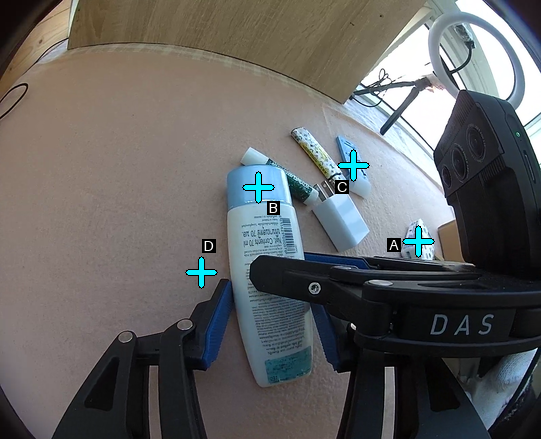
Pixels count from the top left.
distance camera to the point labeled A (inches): 9
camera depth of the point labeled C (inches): 9
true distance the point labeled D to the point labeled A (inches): 10
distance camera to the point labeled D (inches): 5
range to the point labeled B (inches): 5
